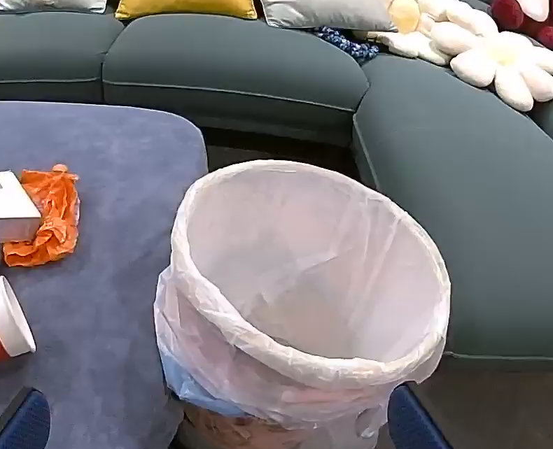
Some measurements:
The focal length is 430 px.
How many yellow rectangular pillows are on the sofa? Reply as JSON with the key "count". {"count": 1}
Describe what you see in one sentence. A bin lined with a translucent whitish bag stands beside a blue-grey surface holding a crumpled orange item, a white box and a cup, with a dark green sofa and cushions behind.
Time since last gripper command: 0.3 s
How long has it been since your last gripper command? It has been 0.3 s since my last gripper command.
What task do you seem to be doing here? Probably putting rubbish in the bin
camera to the bin at column 309, row 292 longer than camera to the point at column 339, row 119? Write 1 for yes and 0 for no. 0
